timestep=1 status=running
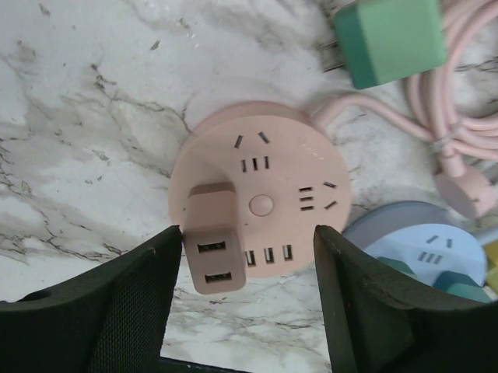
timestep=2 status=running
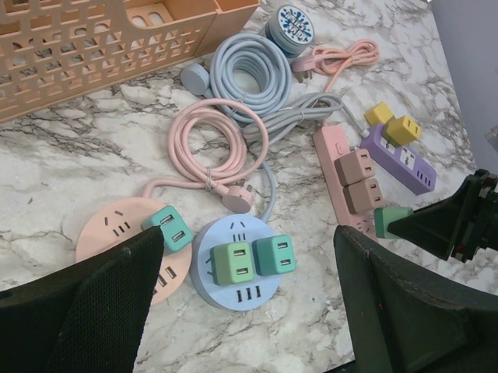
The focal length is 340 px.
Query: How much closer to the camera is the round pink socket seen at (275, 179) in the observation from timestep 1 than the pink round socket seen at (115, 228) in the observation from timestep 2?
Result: 5.1 in.
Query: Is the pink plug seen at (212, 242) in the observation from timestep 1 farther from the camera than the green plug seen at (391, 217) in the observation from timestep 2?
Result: Nope.
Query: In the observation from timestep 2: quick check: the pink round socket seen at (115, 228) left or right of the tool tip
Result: Left.
